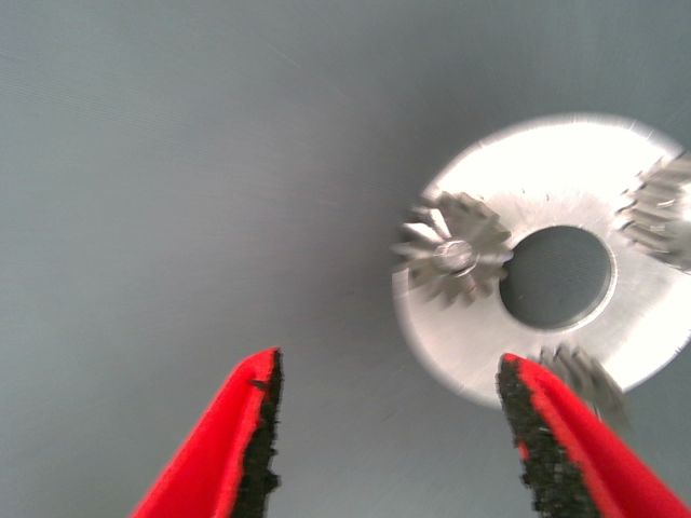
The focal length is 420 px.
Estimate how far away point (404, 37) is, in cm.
17.2
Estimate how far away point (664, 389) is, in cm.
21.5
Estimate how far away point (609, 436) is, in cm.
6.8
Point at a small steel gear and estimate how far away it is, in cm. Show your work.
Position in the image: (455, 253)
Edge pixels: (408, 221), (501, 276)
Size in the image = sqrt((501 - 408)**2 + (276 - 221)**2) = 108 px
Real size ~ 5.0 cm
Depth = focal length * real size / size in the image = 420 * 5.0 / 108 = 19.4 cm
